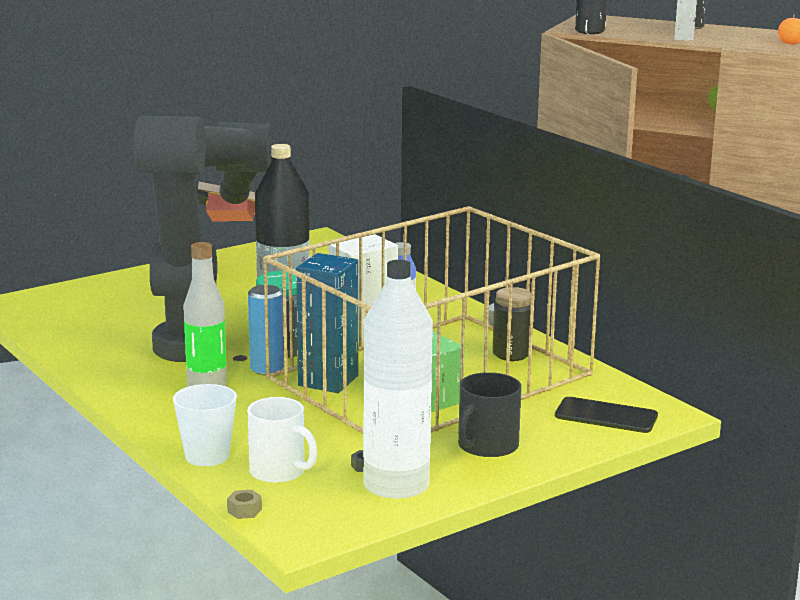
A straight line from the bottle @ (x=397, y=388) to the surface at (x=662, y=531) would be 3.0 feet long.
The camera is separated from the can @ (x=259, y=329) by 7.4 feet.
As the crow flies, the block @ (x=229, y=209) to the surface at (x=446, y=317) is 1.7 feet.
Looking through the camera, the box @ (x=339, y=280) is about 7.1 feet away.
The surface at (x=688, y=41) is at a depth of 11.9 feet.
The depth of the block @ (x=229, y=209) is 9.0 feet.
